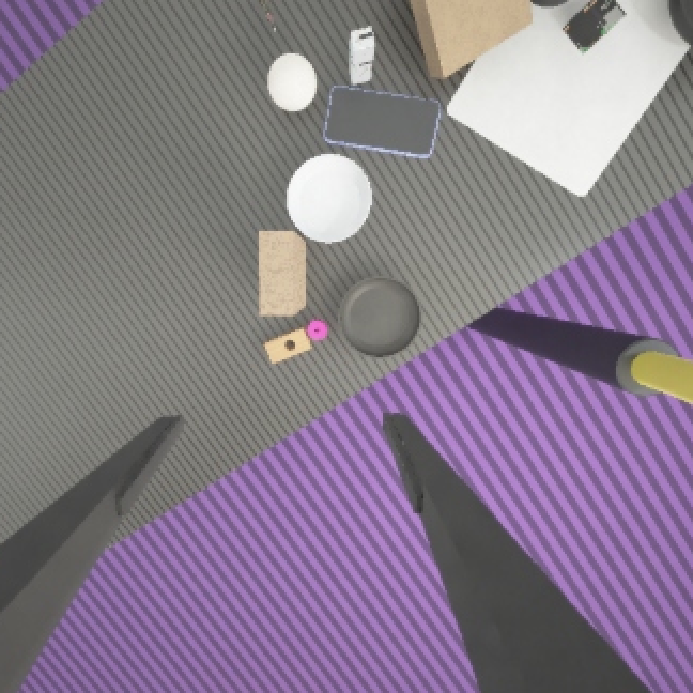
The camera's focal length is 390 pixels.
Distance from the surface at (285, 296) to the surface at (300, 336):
6in
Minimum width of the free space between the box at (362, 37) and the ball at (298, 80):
2in
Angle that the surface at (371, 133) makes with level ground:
0°
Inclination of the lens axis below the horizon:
80°
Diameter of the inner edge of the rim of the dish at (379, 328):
5in
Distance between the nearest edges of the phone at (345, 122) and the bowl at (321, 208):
1in
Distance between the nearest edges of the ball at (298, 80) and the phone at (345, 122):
1in
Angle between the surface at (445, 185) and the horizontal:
0°
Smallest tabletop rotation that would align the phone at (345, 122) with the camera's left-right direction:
11°
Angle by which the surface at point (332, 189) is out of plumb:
90°
